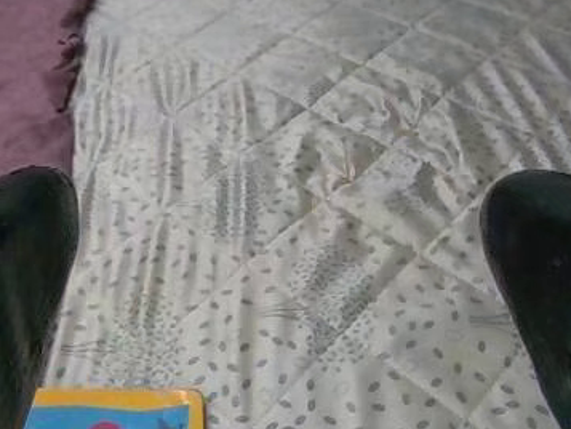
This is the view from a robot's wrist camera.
Input: From the camera, how far is the point at [274, 349], in m?
Output: 0.459 m
Input: If you measured from the camera, would the point at [136, 240] or the point at [18, 63] be closer?
Output: the point at [136, 240]
Input: What depth would a depth sensor at the camera report for the point at [90, 210], in m?
Output: 0.548 m
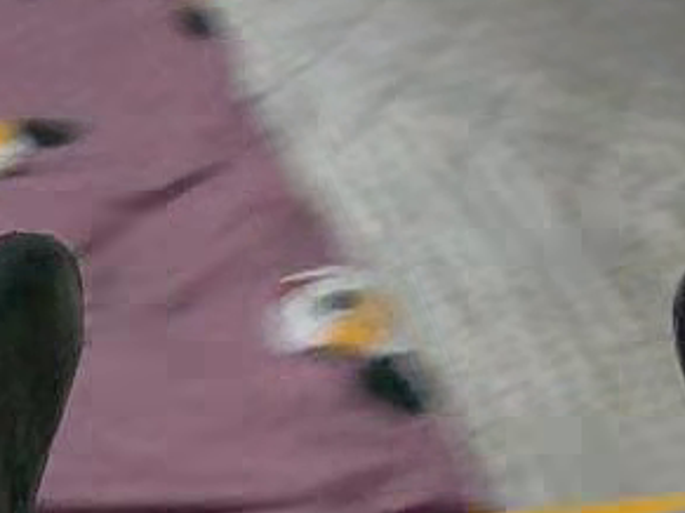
Input: From the camera, how far is the point at [530, 377], in m?
Output: 0.574 m
Input: If you measured from the camera, would the point at [189, 380] or the point at [52, 311] be closer?
Output: the point at [52, 311]
Input: What depth would a depth sensor at the camera report for the point at [278, 97], in m?
Output: 0.810 m
